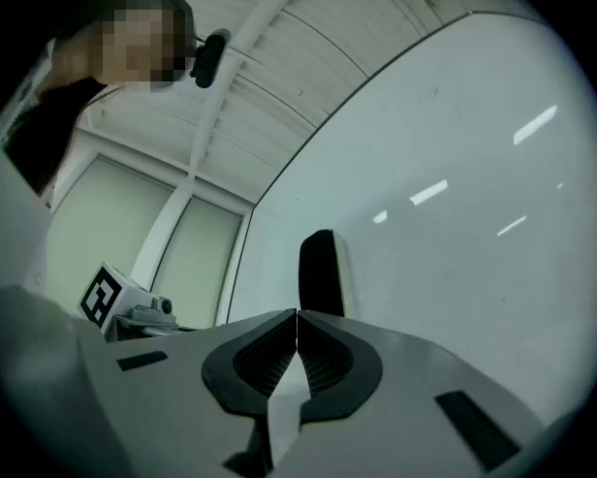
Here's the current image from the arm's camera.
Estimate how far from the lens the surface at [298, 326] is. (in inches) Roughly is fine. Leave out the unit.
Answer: 4
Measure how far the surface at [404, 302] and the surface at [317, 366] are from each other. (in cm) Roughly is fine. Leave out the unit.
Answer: 10
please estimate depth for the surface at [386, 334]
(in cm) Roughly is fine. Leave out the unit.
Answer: 6
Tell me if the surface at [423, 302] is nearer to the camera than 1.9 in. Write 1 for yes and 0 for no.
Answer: 0
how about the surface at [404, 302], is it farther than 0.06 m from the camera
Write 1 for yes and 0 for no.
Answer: 1
